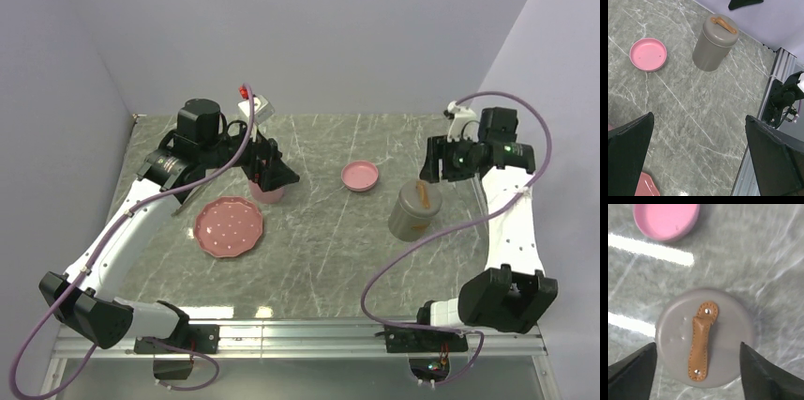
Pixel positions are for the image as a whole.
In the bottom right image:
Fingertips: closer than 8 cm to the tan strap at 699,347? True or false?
true
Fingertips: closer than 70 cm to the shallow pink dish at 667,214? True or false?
true
